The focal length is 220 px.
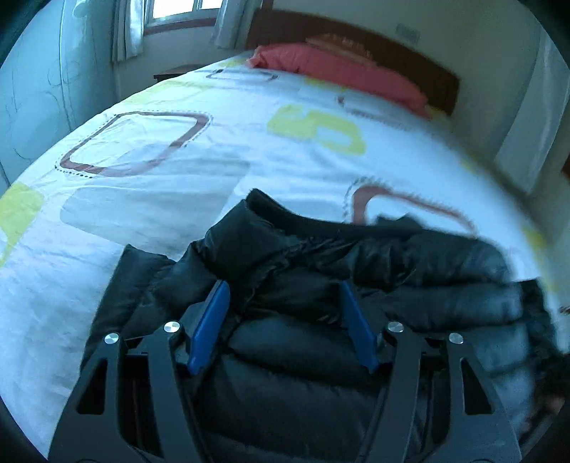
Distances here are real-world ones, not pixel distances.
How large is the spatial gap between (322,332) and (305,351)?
0.61 inches

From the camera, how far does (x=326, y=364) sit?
9.4cm

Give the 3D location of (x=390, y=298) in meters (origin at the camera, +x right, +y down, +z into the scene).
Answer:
(0.071, 0.044, 0.130)

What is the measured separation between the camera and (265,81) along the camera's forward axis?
1.882ft

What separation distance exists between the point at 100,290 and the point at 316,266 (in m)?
0.16

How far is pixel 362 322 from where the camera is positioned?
0.08 m

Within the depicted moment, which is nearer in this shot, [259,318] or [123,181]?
[259,318]

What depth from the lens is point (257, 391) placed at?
8.4cm

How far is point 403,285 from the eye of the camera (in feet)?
0.45

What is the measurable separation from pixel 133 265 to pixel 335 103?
0.60 meters

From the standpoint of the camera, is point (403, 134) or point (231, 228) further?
point (403, 134)

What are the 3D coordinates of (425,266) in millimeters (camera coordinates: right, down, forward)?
(105, 26, 138)

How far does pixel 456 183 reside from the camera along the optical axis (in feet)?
1.17

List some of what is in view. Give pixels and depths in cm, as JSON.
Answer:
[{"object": "red pillow", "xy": [338, 71], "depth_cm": 74.4}, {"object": "black puffy jacket", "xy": [320, 320], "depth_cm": 11.6}, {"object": "bed", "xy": [249, 142], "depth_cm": 28.4}]

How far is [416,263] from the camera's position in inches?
5.52

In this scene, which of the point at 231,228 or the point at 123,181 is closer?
the point at 231,228

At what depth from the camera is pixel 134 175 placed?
20.6 cm

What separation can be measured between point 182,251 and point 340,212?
15.5cm
